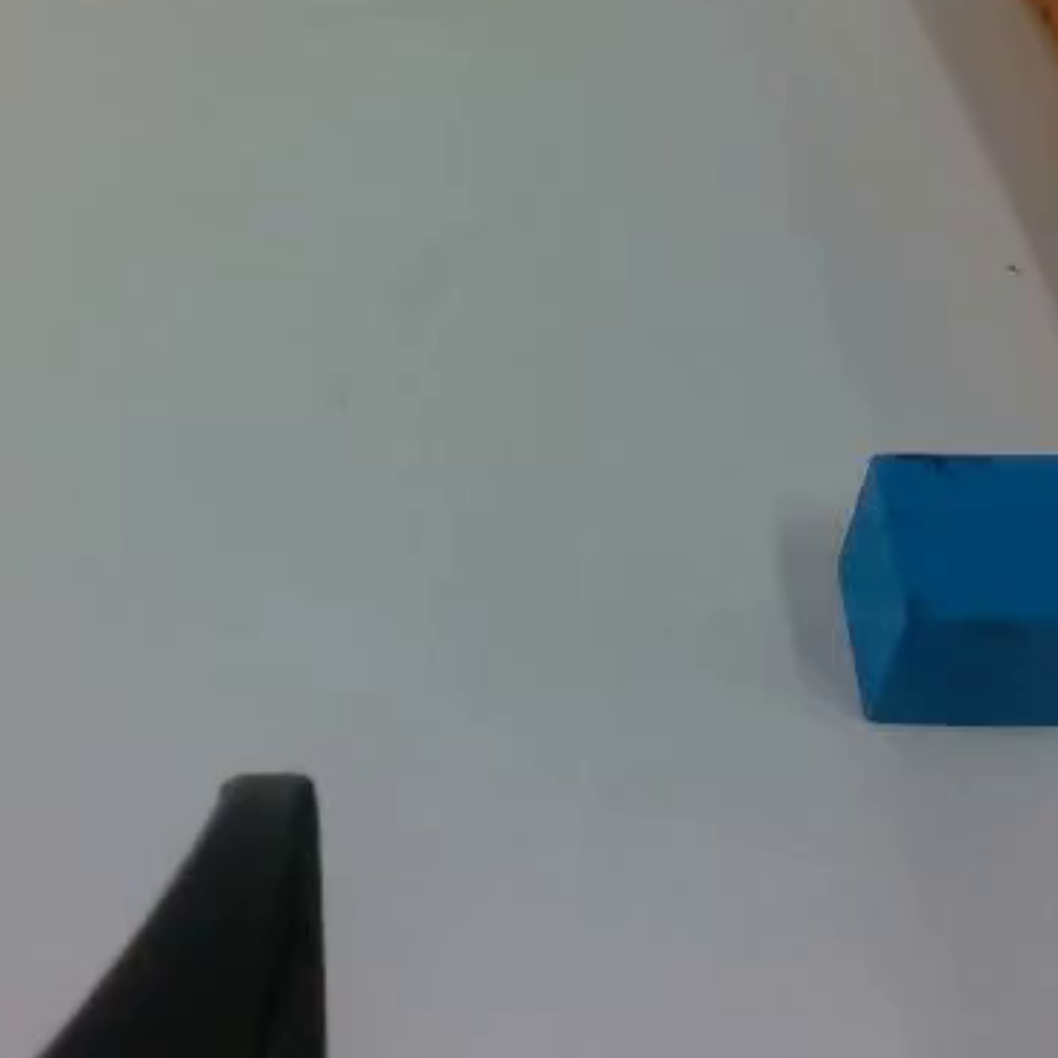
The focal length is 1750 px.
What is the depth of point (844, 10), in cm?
63.0
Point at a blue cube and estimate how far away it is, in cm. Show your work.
Location: (976, 587)
Edge pixels: (980, 458), (980, 724)
Size in pixels = 724 - 458 = 266 px
Real size ≈ 6.6 cm
Depth = focal length * real size / size in pixels = 1750 * 6.6 / 266 = 43.4 cm
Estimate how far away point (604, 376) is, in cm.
52.2
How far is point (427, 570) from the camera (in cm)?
47.8
